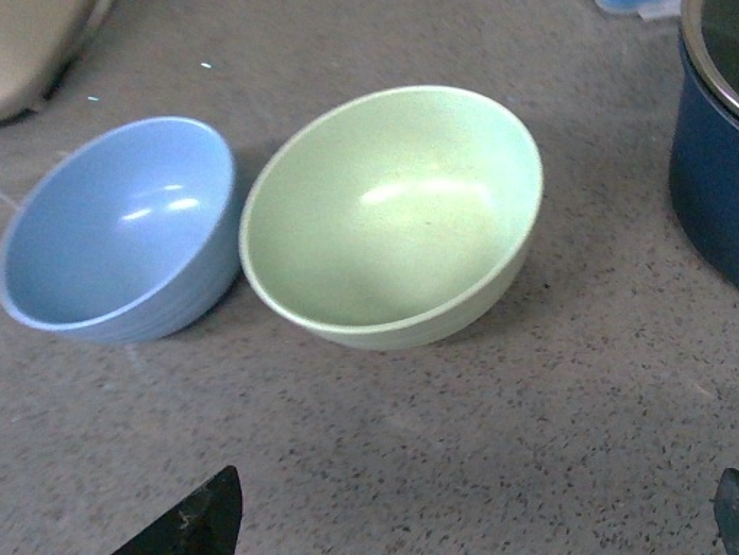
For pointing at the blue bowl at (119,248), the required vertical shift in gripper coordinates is down.
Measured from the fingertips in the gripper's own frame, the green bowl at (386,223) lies 0.025 m left, 0.023 m down and 0.218 m forward.
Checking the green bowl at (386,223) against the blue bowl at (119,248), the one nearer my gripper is the green bowl.
